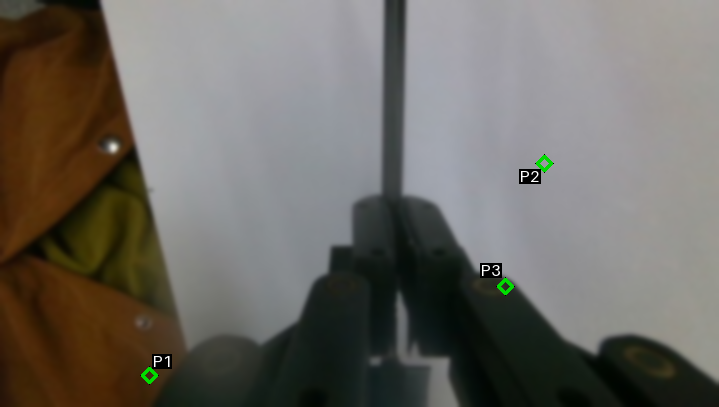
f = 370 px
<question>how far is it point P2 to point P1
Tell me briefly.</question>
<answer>Straight line: 26.8cm.</answer>
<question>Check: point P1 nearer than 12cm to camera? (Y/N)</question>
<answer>N.</answer>
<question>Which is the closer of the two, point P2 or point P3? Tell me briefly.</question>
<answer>I'd say point P3.</answer>
